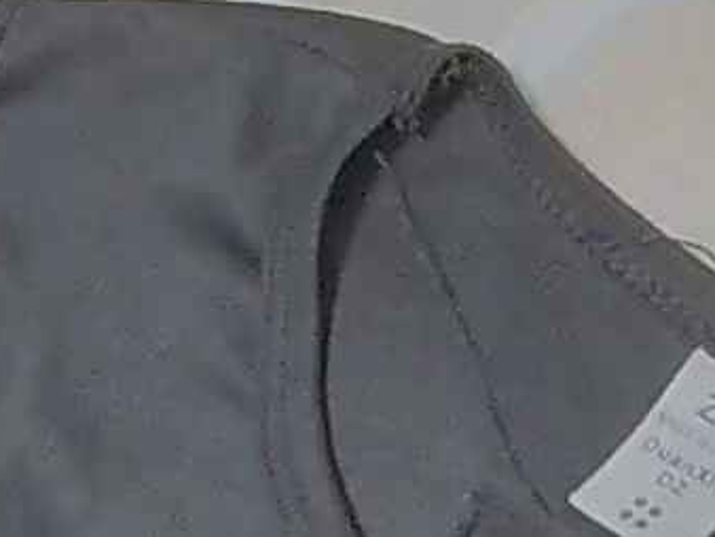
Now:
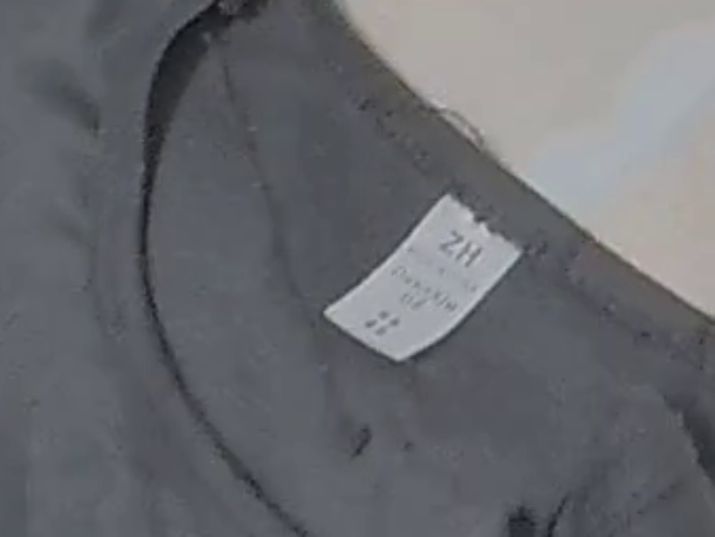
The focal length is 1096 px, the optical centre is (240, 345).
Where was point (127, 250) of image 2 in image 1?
[308, 420]
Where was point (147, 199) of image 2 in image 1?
[326, 357]
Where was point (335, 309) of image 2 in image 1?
[579, 495]
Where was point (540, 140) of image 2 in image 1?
out of view
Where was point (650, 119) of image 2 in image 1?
out of view
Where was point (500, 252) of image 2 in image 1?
out of view
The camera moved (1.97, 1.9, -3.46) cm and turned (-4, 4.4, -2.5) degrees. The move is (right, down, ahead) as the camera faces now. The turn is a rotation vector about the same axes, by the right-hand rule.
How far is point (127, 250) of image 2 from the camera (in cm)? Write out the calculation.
Match in image 1: (308, 420)
Lens distortion: small
With the camera's turn undone = (308, 420) rotated by (4, -4.4, 2.5) degrees = (222, 344)
Parallax in x = 222 - 127 = 95 px
Pixels from centre = 222 - 240 = -18 px
Depth = (focal length · move right - pixels from centre · move ahead) / parallax = (1096 · 1.97 - (-18) · (-3.46)) / 95 = (2159.12 - 62.28) / 95 = 2096.84 / 95 = 22.1 cm
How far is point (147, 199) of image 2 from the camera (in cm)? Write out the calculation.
Match in image 1: (326, 357)
Lens distortion: small
With the camera's turn undone = (326, 357) rotated by (4, -4.4, 2.5) degrees = (243, 282)
Parallax in x = 243 - 147 = 96 px
Pixels from centre = 243 - 240 = 3 px
Depth = (focal length · move right - pixels from centre · move ahead) / parallax = (1096 · 1.97 - 3 · (-3.46)) / 96 = (2159.12 - (-10.38)) / 96 = 2169.5 / 96 = 22.6 cm
